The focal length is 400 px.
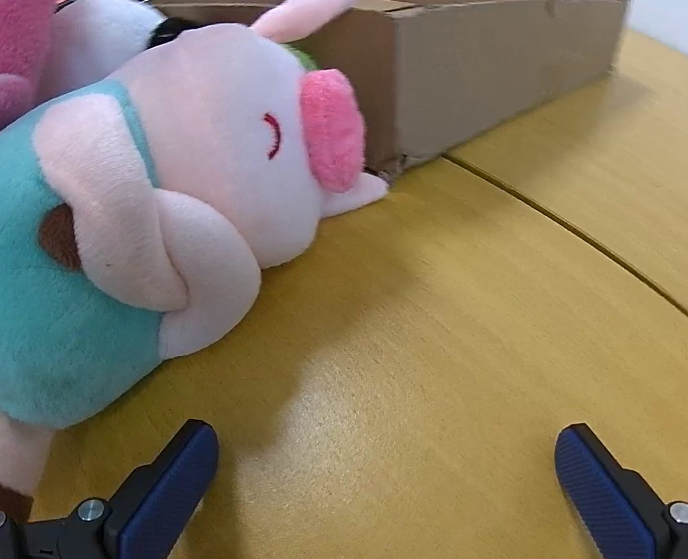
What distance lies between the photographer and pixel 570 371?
0.11 m

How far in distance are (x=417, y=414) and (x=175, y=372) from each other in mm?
79

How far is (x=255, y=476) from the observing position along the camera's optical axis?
99mm

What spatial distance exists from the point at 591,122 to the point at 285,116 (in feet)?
0.73

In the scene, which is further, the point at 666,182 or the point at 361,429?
the point at 666,182

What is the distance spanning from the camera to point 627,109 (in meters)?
0.25

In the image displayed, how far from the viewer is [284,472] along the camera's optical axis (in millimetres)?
99

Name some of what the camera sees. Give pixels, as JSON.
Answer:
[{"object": "teal outfit", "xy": [23, 301]}]

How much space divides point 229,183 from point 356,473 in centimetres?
8.5

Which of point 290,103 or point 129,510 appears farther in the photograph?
point 290,103

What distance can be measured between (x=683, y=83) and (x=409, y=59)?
498mm

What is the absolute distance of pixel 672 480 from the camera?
0.08 m

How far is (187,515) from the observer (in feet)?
0.26

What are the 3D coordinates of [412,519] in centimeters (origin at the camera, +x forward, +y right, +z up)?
(8.8, 1.6, -6.1)

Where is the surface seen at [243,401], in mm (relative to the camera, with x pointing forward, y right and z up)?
(114, -30, -36)

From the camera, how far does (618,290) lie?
0.13 m

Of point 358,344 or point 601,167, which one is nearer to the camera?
point 358,344

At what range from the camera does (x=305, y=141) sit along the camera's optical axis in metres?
0.12
